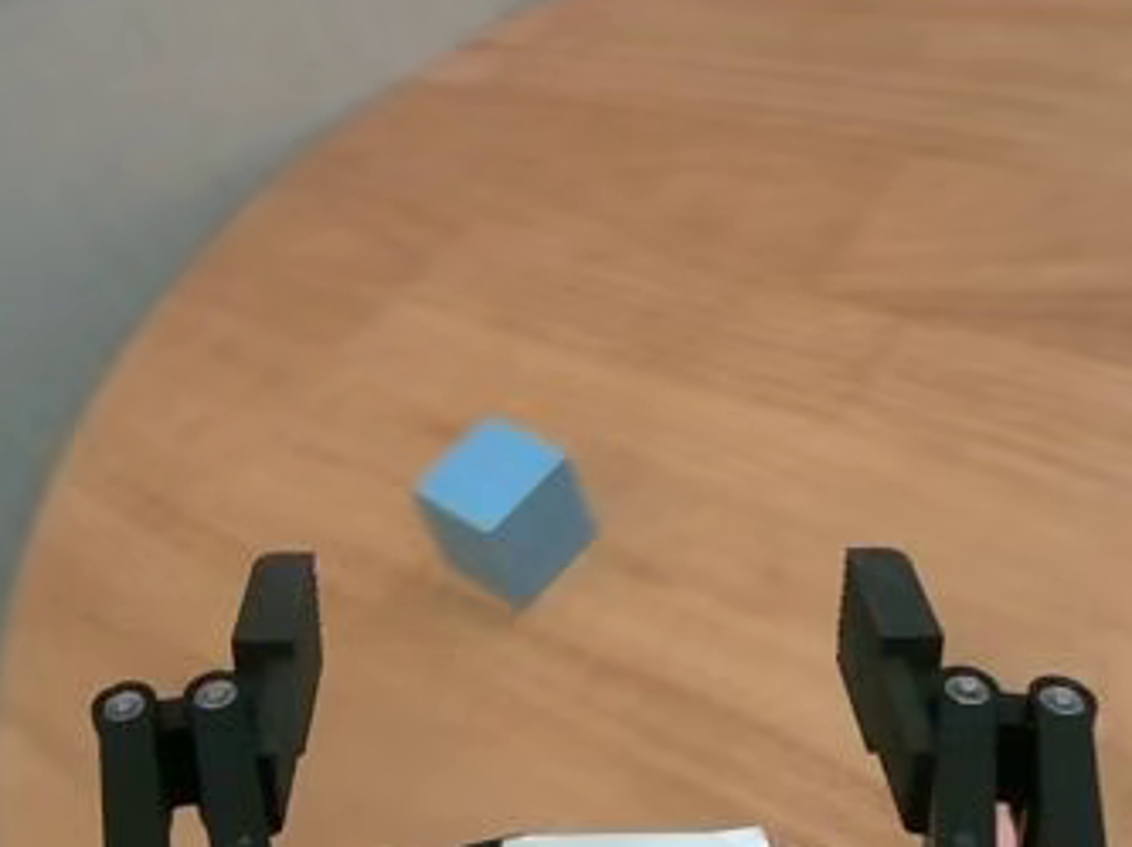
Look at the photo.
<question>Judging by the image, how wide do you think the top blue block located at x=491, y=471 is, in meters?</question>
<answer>around 0.029 m</answer>
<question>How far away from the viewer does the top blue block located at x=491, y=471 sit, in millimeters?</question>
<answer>around 337 mm</answer>
